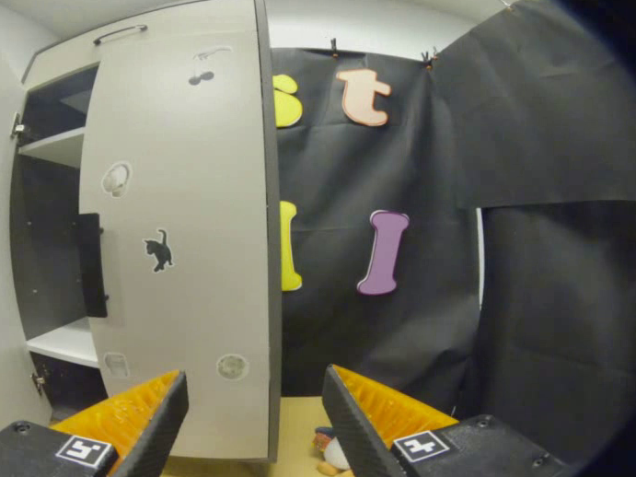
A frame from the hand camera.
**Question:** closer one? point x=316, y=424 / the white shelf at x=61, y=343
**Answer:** The white shelf at x=61, y=343, it seems.

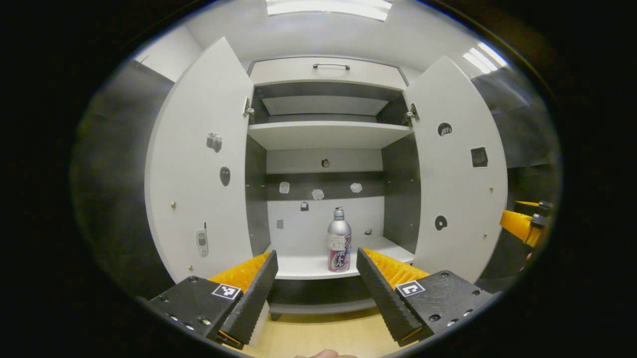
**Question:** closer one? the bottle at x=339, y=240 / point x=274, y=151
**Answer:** The bottle at x=339, y=240, it seems.

